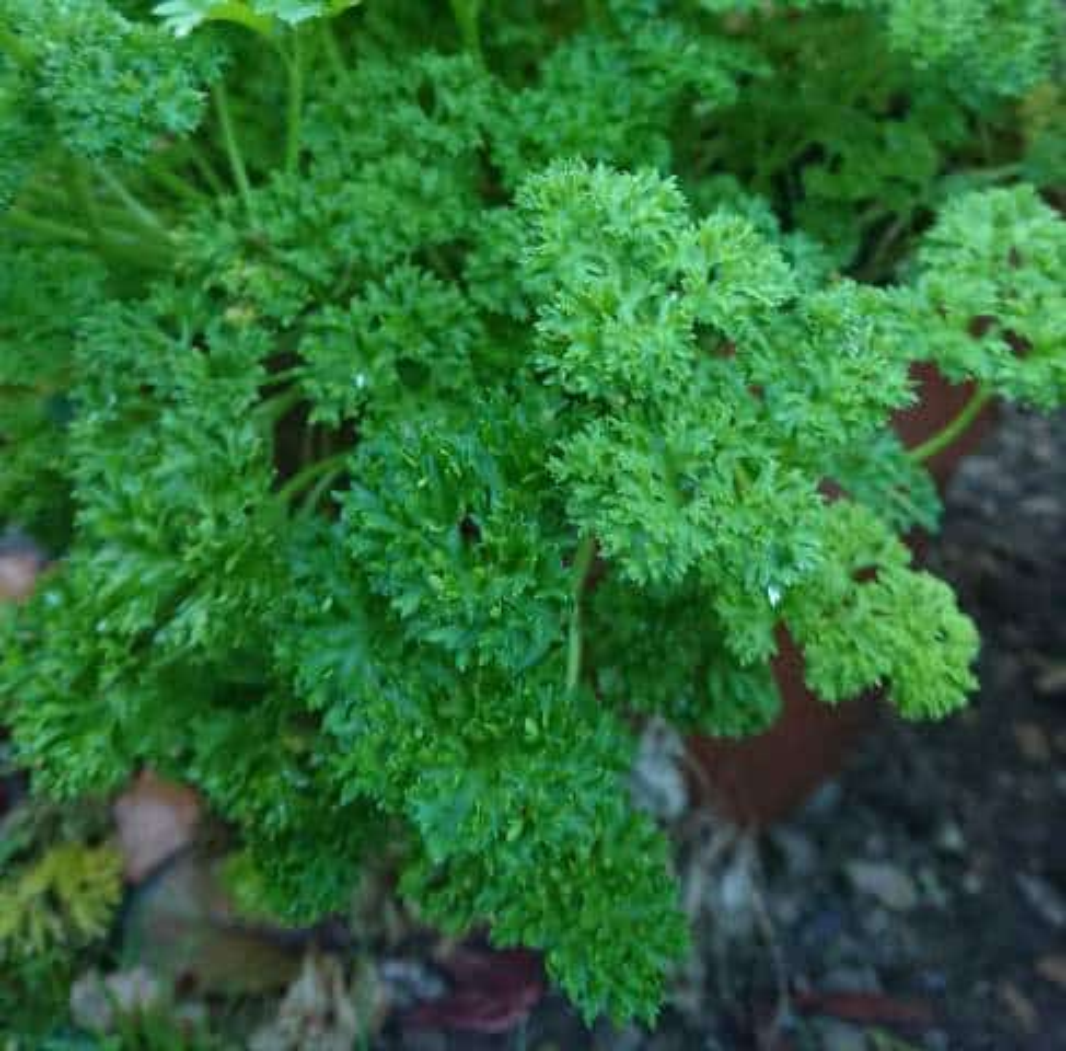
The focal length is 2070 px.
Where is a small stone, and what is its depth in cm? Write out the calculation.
Pixel: (883, 883)
Opposite edges: (848, 863), (916, 901)
Apparent size = √((916 - 848)² + (901 - 863)²) = 78 px
Physical size ≈ 2.5 cm
Depth = focal length × physical size / apparent size = 2070 × 2.5 / 78 = 66.3 cm
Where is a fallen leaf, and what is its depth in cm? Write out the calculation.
Pixel: (204, 933)
Opposite edges: (130, 901), (294, 975)
Apparent size = √((294 - 130)² + (975 - 901)²) = 180 px
Physical size ≈ 5.5 cm
Depth = focal length × physical size / apparent size = 2070 × 5.5 / 180 = 63.2 cm
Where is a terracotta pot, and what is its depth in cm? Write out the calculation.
Pixel: (808, 719)
Opposite edges: (743, 819), (966, 386)
Apparent size = √((966 - 743)² + (819 - 386)²) = 487 px
Physical size ≈ 15.8 cm
Depth = focal length × physical size / apparent size = 2070 × 15.8 / 487 = 67.2 cm
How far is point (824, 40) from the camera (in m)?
0.620
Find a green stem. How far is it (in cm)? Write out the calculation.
Pixel: (576, 609)
Opposite edges: (570, 693), (585, 537)
Apparent size = √((585 - 570)² + (693 - 537)²) = 157 px
Physical size ≈ 4.0 cm
Depth = focal length × physical size / apparent size = 2070 × 4.0 / 157 = 52.7 cm
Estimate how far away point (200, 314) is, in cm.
55.7
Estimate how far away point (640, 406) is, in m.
0.493
